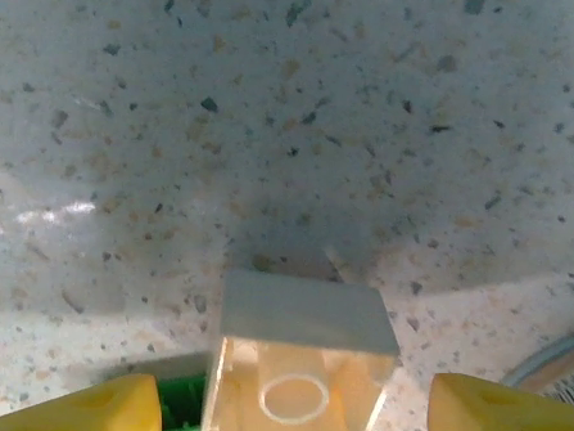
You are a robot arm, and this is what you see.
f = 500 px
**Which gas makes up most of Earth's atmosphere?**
Nitrogen

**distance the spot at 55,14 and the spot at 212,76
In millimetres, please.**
Approx. 26 mm.

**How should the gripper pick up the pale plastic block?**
Grip it gently by opposite sides.

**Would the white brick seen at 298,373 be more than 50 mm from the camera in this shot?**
Yes.

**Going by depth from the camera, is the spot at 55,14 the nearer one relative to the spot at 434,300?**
Yes.

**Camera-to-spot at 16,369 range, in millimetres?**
Approx. 113 mm.

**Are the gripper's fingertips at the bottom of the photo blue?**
No, they're yellow.

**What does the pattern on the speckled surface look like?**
It is pale with scattered grey, dark and tan flecks.

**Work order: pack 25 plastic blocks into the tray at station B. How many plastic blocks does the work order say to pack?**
25 blocks

